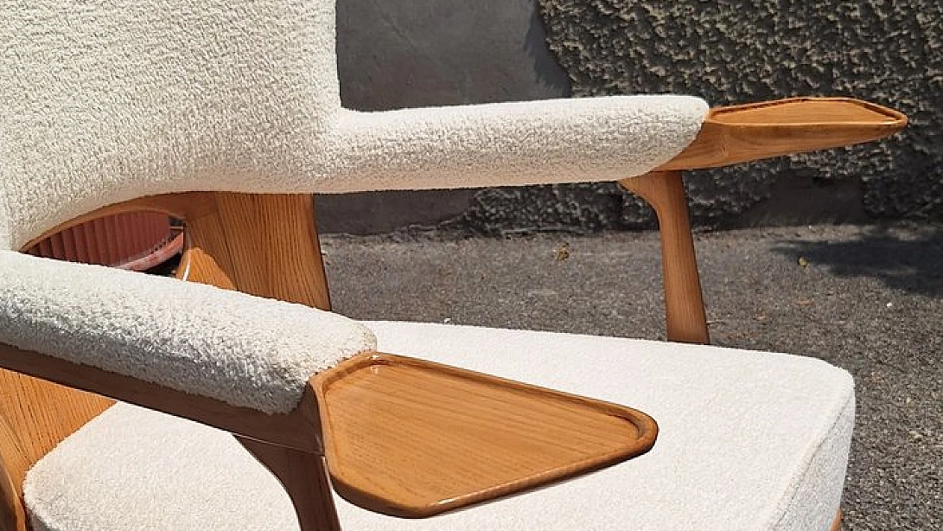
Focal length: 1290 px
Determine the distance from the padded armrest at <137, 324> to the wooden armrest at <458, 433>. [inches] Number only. 10.1
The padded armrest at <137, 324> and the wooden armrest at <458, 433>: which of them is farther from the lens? padded armrest
